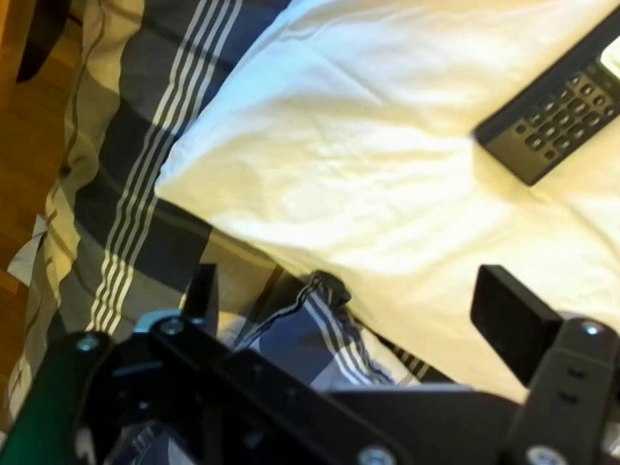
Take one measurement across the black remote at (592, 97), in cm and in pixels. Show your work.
True span ≈ 5.0 cm
Opposite edges: (559, 58), (612, 120)
Span in pixels = √((612 − 559)² + (120 − 58)²) = 82 px
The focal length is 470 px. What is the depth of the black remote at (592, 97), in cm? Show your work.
Distance from the camera = focal length × true span ÷ span in pixels = 470 × 5.0 ÷ 82 = 28.7 cm
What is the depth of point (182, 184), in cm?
40.3
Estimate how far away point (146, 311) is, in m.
0.534
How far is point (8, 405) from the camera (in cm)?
83.0
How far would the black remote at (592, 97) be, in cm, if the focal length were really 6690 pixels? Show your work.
Distance from the camera = focal length × true span ÷ span in pixels = 6690 × 5.0 ÷ 82 = 407.9 cm
